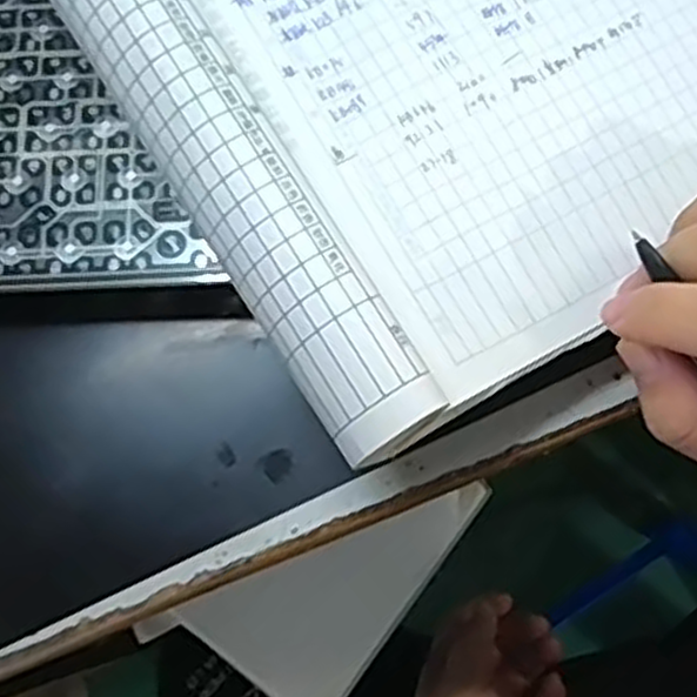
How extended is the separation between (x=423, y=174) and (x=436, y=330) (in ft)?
0.174

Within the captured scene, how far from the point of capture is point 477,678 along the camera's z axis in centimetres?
49.6

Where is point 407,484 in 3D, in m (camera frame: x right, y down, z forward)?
(0.021, 0.046, 0.306)

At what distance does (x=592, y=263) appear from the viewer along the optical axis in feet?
0.924

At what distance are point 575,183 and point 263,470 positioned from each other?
0.470 feet

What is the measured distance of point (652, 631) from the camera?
106.4cm

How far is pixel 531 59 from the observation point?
29.3 centimetres

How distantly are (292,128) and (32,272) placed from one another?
9.9 cm

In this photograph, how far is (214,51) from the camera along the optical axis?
0.918ft

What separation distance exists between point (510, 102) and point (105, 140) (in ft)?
0.458

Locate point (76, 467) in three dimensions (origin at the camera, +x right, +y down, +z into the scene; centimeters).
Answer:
(-8.9, 3.9, 32.2)

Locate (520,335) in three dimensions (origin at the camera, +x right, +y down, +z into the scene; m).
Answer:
(0.054, -0.004, 0.274)

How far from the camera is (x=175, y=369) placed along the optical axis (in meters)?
0.325

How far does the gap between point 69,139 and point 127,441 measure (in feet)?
0.347

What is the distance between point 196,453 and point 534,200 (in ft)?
0.470

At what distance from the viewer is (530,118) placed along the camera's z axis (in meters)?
0.289

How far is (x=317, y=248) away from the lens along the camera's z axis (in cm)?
26.0

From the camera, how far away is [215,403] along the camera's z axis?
12.63 inches
